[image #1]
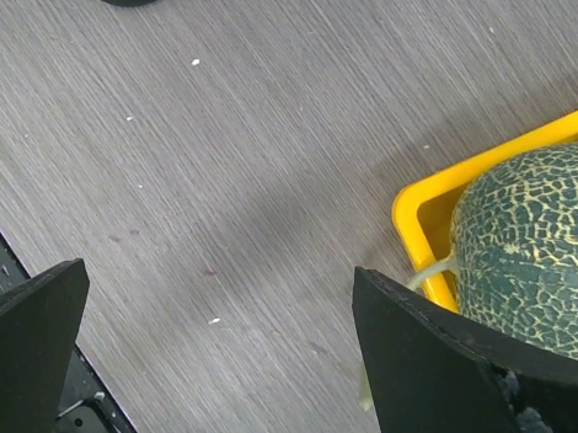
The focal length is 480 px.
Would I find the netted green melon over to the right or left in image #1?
right
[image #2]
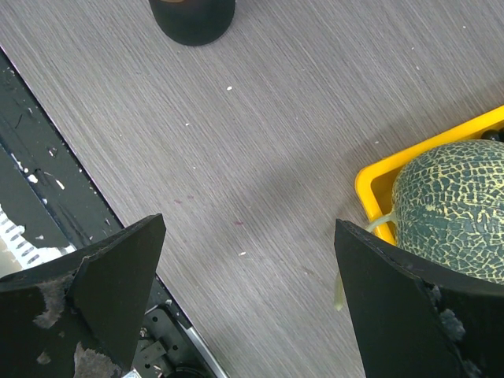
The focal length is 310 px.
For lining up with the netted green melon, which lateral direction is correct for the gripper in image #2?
right
